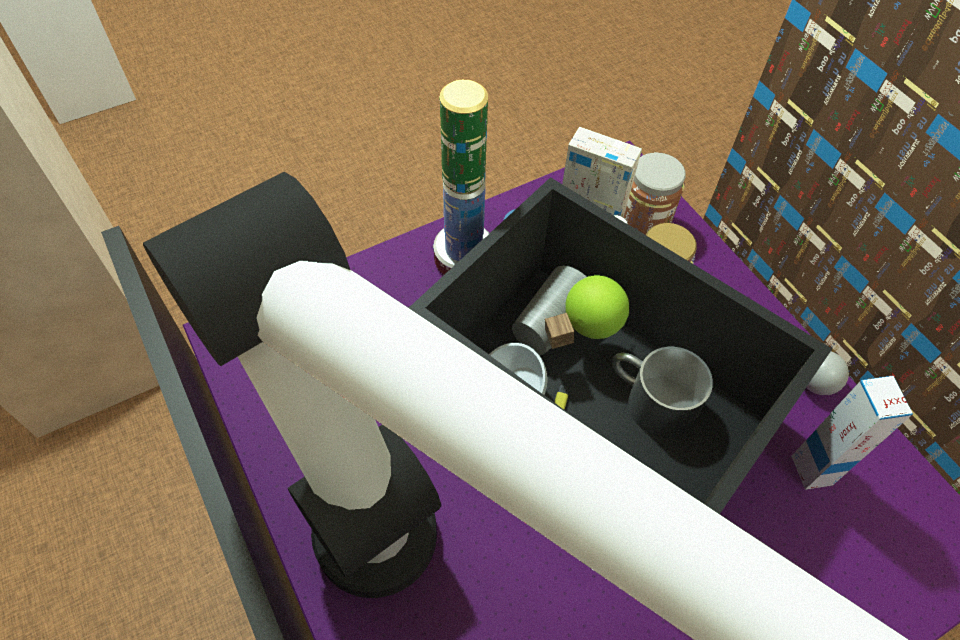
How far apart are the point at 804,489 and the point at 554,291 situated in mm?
382

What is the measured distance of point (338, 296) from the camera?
53.4 centimetres

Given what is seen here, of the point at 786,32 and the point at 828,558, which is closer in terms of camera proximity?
the point at 828,558

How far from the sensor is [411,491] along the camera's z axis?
0.731 metres

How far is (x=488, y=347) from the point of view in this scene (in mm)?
1005

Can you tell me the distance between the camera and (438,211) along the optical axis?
2330 mm

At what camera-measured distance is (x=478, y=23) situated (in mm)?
2832

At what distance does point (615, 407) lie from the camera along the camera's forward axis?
3.153 ft

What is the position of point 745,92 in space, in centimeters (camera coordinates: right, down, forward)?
(92.4, -79.2, 265.4)

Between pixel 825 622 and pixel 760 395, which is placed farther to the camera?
pixel 760 395

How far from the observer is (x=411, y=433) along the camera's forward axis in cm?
52.9

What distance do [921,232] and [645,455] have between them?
0.588m

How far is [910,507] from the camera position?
2.954 feet

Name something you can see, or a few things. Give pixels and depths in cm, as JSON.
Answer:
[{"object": "can", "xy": [463, 221], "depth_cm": 96.5}, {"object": "ball", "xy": [830, 376], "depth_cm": 93.7}]

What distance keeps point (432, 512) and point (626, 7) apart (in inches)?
103.17

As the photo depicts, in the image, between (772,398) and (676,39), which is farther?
(676,39)

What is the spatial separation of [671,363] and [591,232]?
0.191m

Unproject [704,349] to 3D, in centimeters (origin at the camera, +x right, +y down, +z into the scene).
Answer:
(27.8, 3.7, 94.5)
